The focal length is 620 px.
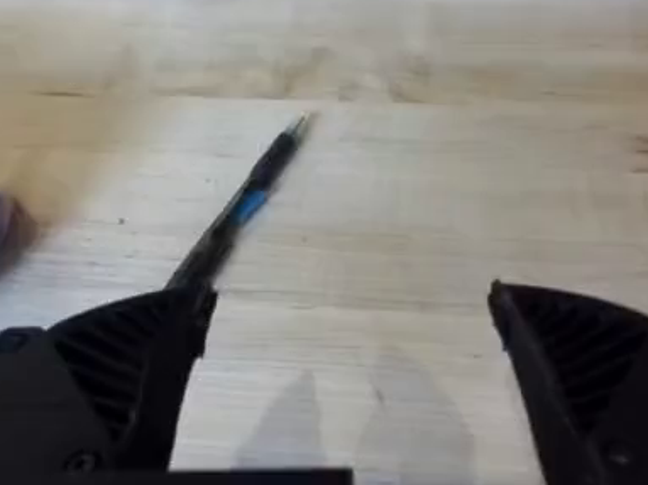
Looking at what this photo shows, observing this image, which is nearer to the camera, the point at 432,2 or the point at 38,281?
the point at 38,281

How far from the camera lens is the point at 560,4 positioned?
40.6 centimetres

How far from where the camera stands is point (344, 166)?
362 millimetres

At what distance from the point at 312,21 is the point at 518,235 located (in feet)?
0.678

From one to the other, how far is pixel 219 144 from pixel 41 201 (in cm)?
11.0

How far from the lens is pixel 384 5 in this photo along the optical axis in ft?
1.382

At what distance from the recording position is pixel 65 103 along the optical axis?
0.407 metres

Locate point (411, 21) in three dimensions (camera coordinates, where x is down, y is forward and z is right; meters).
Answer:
(-0.148, 0.412, 0.059)

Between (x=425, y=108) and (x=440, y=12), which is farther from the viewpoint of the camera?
(x=440, y=12)

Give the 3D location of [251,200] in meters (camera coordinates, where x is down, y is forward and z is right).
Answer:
(-0.024, 0.350, -0.041)

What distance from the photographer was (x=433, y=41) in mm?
401

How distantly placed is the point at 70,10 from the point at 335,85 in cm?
20.7

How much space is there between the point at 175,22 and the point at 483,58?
0.211 metres

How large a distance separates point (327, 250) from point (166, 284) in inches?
3.46

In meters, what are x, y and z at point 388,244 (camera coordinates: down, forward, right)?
(0.001, 0.335, 0.035)

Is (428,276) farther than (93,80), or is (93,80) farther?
(93,80)

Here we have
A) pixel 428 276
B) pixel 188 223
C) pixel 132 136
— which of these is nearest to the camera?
pixel 428 276

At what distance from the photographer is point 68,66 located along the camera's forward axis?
1.387ft

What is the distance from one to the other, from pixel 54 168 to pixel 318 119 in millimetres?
164

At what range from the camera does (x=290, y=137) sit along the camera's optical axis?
0.364 m

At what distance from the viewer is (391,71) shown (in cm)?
39.2

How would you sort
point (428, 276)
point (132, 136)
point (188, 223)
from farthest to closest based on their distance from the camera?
point (132, 136)
point (188, 223)
point (428, 276)

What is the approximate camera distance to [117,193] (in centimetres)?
37.0
